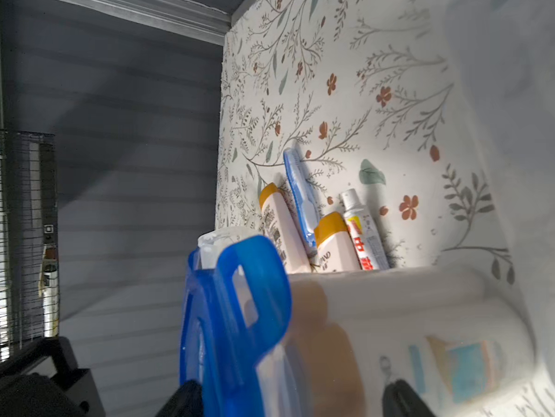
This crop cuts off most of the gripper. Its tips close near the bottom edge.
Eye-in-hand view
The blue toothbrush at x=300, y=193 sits 9 in from the gripper's fingertips.
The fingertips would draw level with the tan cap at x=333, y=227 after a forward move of 6 in.
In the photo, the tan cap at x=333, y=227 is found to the right of the gripper.
